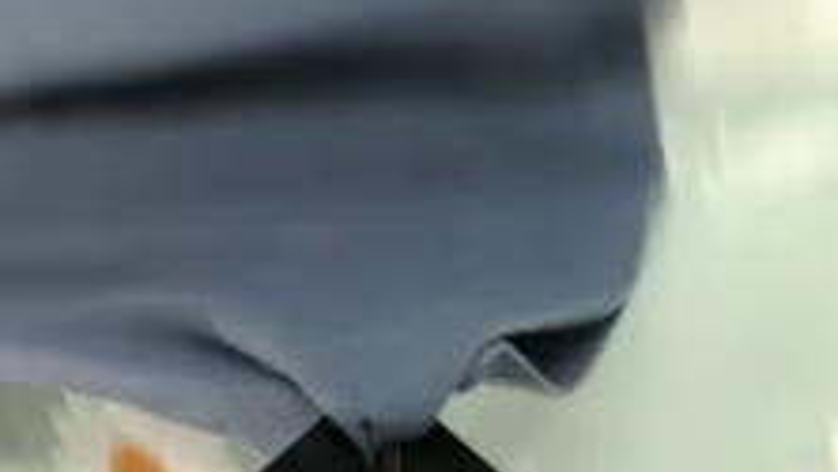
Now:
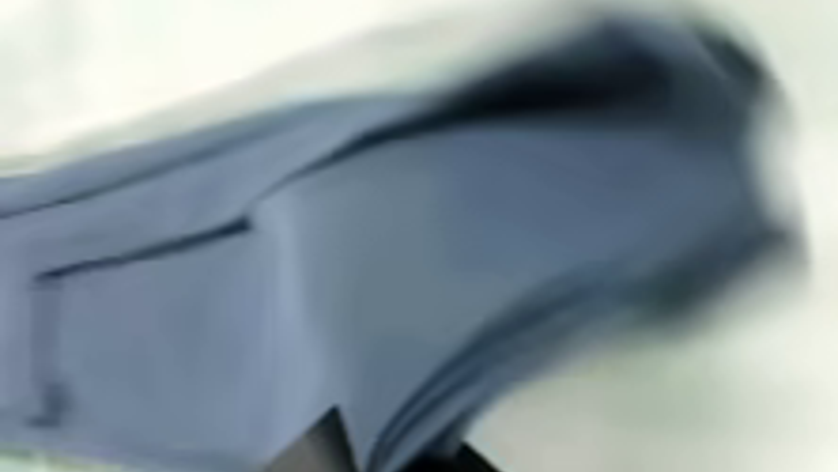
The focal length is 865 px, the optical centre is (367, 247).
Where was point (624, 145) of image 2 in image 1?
out of view
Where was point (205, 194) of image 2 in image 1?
out of view
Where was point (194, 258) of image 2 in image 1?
out of view
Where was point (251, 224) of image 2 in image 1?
out of view
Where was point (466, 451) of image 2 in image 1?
on the gripper
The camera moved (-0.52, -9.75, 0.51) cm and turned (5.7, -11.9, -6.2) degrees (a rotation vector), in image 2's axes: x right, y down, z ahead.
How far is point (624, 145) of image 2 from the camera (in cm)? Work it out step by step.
In image 1: out of view, so can't triangulate
Estimated depth ≈ 23.9 cm
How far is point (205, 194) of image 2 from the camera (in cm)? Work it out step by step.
In image 1: out of view, so can't triangulate
Estimated depth ≈ 33.9 cm
